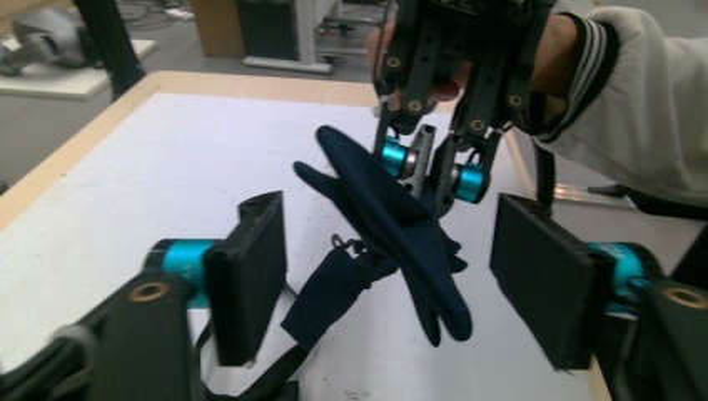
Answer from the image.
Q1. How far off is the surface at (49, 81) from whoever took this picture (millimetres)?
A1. 1776 mm

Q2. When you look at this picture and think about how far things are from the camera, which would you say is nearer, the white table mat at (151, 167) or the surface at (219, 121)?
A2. the white table mat at (151, 167)

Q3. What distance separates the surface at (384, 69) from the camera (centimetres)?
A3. 15.6 cm

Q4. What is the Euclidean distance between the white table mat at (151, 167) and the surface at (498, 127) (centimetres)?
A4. 38.0 cm

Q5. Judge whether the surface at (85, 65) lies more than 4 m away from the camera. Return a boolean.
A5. false

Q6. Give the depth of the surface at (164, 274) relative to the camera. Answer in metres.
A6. 0.073 m

